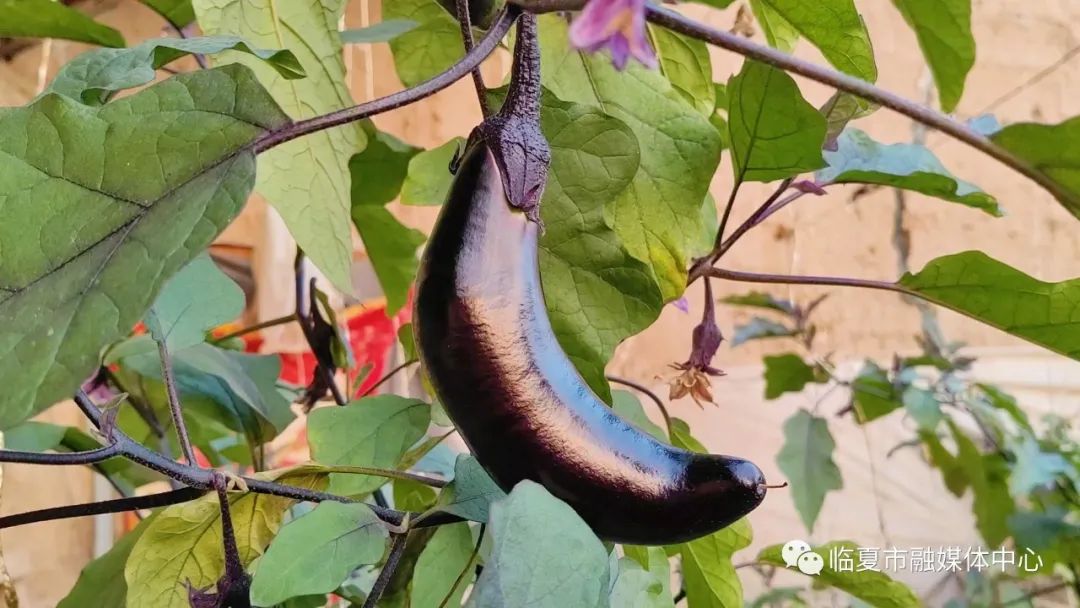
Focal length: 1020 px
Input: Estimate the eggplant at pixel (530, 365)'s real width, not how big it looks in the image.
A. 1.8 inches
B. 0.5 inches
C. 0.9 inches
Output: A.
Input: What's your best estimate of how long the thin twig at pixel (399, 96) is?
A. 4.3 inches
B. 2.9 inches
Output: A.
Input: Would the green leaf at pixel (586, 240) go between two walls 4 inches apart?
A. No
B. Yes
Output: B.
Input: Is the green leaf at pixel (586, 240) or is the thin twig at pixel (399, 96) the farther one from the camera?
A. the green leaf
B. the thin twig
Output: A.
